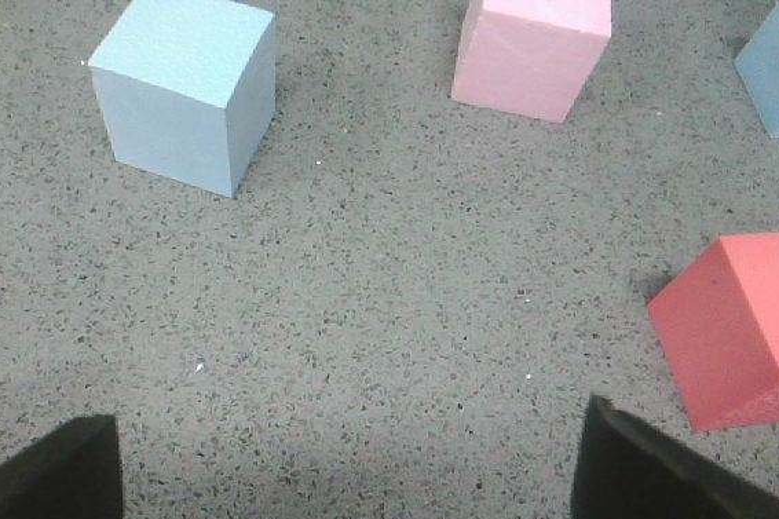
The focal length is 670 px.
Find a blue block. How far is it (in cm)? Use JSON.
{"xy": [183, 68], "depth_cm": 27.9}
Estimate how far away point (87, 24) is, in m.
0.367
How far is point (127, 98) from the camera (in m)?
0.285
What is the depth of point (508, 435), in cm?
28.3
